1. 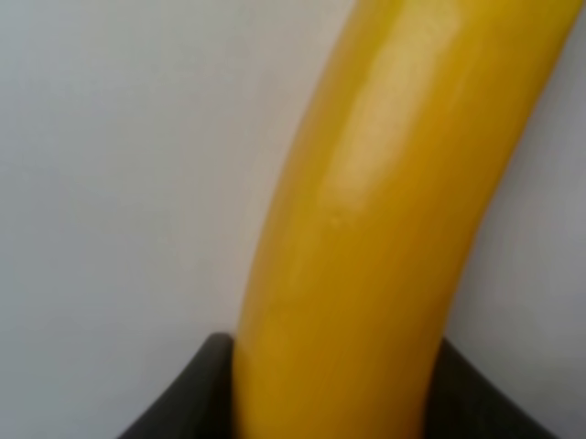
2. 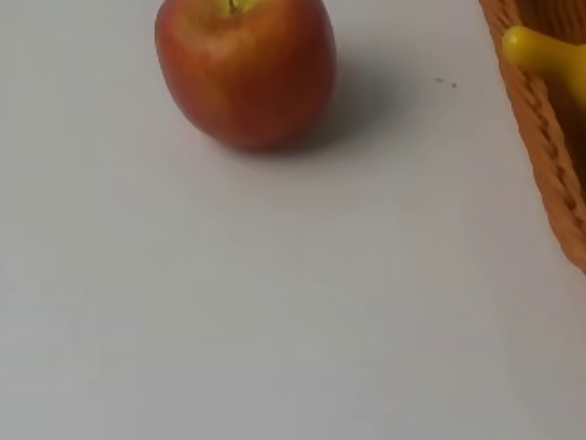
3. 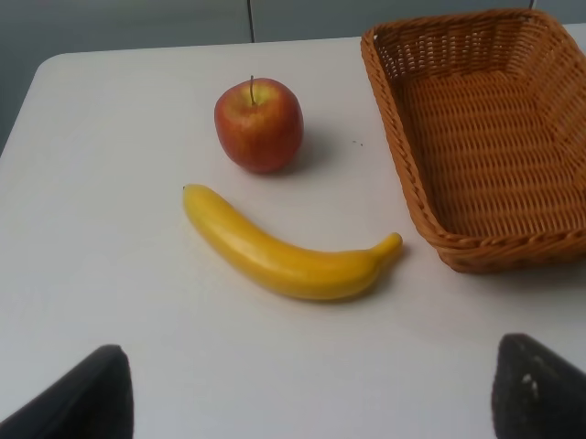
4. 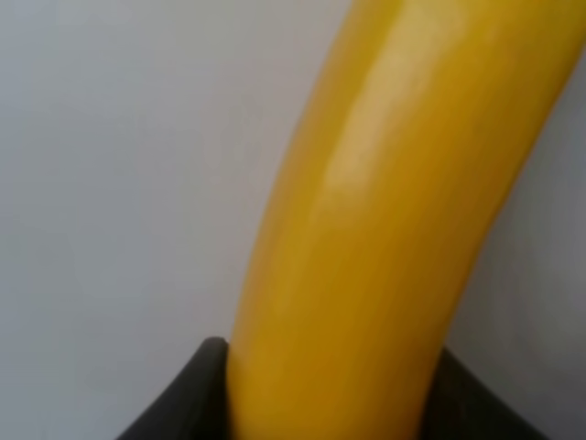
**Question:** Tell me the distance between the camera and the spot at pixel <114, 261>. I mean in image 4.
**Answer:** about 16.3 centimeters

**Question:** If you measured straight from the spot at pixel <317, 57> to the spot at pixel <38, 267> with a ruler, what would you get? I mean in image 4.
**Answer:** about 9.9 centimeters

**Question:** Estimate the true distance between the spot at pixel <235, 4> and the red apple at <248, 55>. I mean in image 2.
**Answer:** about 3.3 centimeters

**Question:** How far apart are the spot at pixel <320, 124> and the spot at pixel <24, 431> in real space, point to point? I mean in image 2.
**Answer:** about 19.5 centimeters

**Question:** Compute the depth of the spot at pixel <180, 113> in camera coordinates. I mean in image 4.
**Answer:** about 15.1 centimeters

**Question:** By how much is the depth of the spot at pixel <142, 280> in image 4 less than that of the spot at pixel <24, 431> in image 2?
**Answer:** 26.6 centimeters

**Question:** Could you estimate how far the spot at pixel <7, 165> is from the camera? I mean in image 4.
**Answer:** about 15.2 centimeters

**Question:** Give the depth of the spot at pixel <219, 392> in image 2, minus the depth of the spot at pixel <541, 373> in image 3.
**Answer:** 33.2 centimeters

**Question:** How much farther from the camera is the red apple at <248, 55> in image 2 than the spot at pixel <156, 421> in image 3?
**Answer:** 9.4 centimeters

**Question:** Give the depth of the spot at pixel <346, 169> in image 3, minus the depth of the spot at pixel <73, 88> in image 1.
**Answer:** 40.1 centimeters

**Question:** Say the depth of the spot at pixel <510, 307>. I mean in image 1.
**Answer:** about 14.3 centimeters

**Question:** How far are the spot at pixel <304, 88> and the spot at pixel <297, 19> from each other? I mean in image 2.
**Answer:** about 2.9 centimeters

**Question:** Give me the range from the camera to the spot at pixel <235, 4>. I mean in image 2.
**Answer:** about 48.9 centimeters

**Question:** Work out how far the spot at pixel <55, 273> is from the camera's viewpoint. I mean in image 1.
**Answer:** about 12.3 centimeters

